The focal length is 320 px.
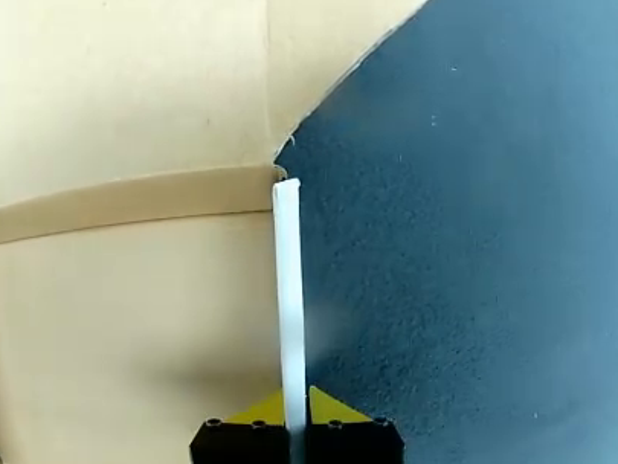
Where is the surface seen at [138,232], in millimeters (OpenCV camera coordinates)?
(-61, -1, 105)

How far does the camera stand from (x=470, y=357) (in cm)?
10.9

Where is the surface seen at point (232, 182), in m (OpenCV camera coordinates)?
(-0.025, -0.017, 0.106)

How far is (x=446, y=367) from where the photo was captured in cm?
10.9

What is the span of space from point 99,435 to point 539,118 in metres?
0.249

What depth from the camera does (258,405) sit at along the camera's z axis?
3.10 inches

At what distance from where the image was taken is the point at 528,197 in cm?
11.6

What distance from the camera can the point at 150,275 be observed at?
10.4 centimetres

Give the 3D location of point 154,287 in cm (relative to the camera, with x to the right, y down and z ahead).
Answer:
(-5.5, 1.8, 10.3)

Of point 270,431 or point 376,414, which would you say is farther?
point 376,414

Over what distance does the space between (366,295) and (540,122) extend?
121 millimetres

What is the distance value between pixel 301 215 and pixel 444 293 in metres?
0.060

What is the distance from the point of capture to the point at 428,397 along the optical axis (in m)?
0.107

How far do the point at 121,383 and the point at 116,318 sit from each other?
0.088 feet

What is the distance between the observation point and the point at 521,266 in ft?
0.373

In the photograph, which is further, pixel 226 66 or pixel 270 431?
pixel 226 66

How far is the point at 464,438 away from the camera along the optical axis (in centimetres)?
10.7

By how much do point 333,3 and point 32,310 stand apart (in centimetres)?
18.6

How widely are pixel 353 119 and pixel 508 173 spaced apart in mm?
69

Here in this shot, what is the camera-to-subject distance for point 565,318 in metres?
0.113

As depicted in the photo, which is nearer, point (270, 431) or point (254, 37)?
point (270, 431)
